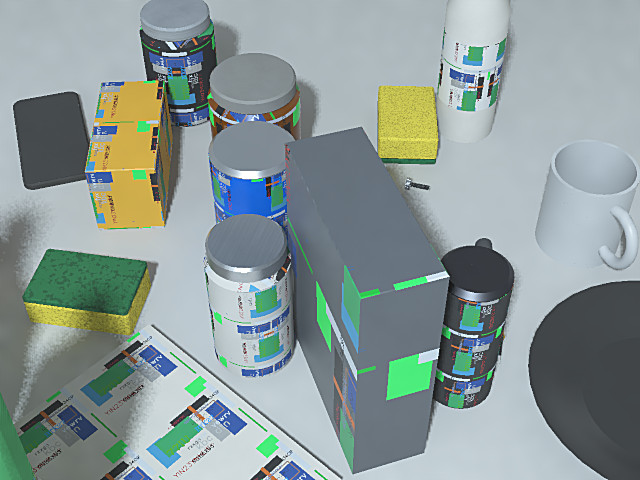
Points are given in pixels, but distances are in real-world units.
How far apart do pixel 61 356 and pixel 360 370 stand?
0.289 metres

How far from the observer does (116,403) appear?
2.364 ft

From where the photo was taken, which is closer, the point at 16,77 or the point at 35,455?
the point at 35,455

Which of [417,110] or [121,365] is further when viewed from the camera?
[417,110]

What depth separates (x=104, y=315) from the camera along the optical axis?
2.505ft

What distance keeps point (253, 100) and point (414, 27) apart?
356 millimetres

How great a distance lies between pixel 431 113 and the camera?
936 mm

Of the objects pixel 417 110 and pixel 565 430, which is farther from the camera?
pixel 417 110

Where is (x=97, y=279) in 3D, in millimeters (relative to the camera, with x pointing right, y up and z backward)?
(-185, -33, -780)

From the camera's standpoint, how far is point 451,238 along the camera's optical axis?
85.9cm

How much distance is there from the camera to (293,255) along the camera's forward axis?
27.97 inches

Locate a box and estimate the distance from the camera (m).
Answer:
(363, 296), 0.549 m

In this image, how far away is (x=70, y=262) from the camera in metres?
0.794

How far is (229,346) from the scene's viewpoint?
28.36 inches

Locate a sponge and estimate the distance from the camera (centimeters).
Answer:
[87,291], 77.1 centimeters

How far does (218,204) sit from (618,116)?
45.1 centimetres

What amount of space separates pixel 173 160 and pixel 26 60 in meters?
0.253

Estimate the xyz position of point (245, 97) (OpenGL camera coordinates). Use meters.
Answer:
(-0.065, 0.124, -0.821)

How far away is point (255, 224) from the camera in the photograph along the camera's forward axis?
689mm
